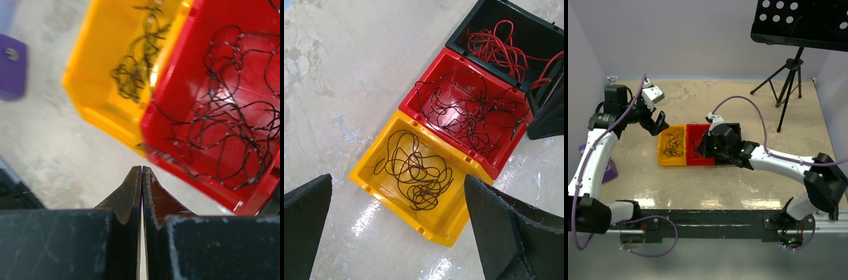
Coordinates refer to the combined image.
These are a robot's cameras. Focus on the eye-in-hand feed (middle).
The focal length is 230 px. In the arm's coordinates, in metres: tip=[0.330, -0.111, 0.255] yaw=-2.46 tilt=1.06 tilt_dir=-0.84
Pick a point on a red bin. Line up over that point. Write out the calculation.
Red bin: at (417, 100)
Spot straight below the gripper: (415, 187)
Offset right in the image ≈ 0.007 m
Offset up in the image ≈ 0.132 m
Image right, in the arm's axes = (cos(yaw), sin(yaw)) = (cos(-2.46), sin(-2.46)) = (-0.777, -0.630)
Image up, in the arm's axes = (-sin(yaw), cos(yaw)) = (0.630, -0.777)
Move = offset right × image right + offset up × image up = 0.007 × (-0.777, -0.630) + 0.132 × (0.630, -0.777) = (0.078, -0.107) m
Goal = tip + move = (0.330, -0.111) + (0.078, -0.107) = (0.408, -0.218) m
Length of the move = √(0.078² + (-0.107)²) = 0.132 m
Lined up to begin with (within 0.02 m)? 0.132 ≥ 0.02, so no
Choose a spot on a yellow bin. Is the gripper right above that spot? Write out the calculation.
Yellow bin: at (365, 175)
Spot straight below the gripper: (415, 187)
Offset right in the image ≈ -0.071 m
Offset up in the image ≈ 0.018 m
Image right, in the arm's axes = (cos(yaw), sin(yaw)) = (cos(-2.46), sin(-2.46)) = (-0.777, -0.630)
Image up, in the arm's axes = (-sin(yaw), cos(yaw)) = (0.630, -0.777)
Move = offset right × image right + offset up × image up = -0.071 × (-0.777, -0.630) + 0.018 × (0.630, -0.777) = (0.067, 0.031) m
Goal = tip + move = (0.330, -0.111) + (0.067, 0.031) = (0.397, -0.080) m
Length of the move = √(0.067² + 0.031²) = 0.074 m
Lined up (within 0.02 m)? 0.074 ≥ 0.02, so no
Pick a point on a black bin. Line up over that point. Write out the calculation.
Black bin: at (535, 29)
Spot straight below the gripper: (415, 187)
Offset right in the image ≈ 0.195 m
Offset up in the image ≈ 0.241 m
Image right, in the arm's axes = (cos(yaw), sin(yaw)) = (cos(-2.46), sin(-2.46)) = (-0.777, -0.630)
Image up, in the arm's axes = (-sin(yaw), cos(yaw)) = (0.630, -0.777)
Move = offset right × image right + offset up × image up = 0.195 × (-0.777, -0.630) + 0.241 × (0.630, -0.777) = (0.000, -0.310) m
Goal = tip + move = (0.330, -0.111) + (0.000, -0.310) = (0.330, -0.421) m
Length of the move = √(0.000² + (-0.310)²) = 0.310 m
Lined up to begin with (within 0.02 m)? 0.310 ≥ 0.02, so no
